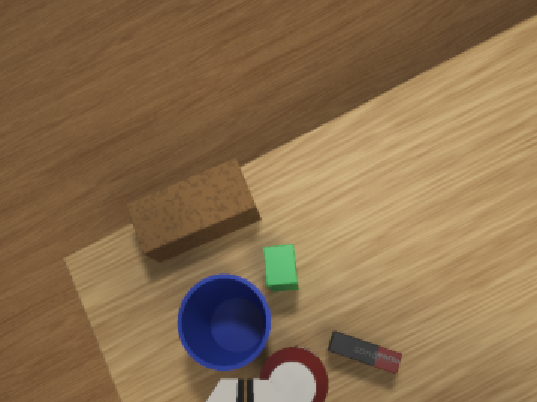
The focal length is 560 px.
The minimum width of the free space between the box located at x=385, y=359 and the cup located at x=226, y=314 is 2.0 inches.
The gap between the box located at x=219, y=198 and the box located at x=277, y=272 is 1.3 inches.
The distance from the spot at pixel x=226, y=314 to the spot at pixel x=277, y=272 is 3.0 inches.
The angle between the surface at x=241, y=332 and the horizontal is 0°.
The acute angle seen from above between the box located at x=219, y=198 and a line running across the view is 23°.
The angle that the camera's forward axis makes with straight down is 15°.
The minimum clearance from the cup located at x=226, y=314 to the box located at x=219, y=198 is 1.9 inches.
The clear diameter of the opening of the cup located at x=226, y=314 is 2.5 inches.
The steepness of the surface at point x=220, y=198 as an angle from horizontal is 0°.
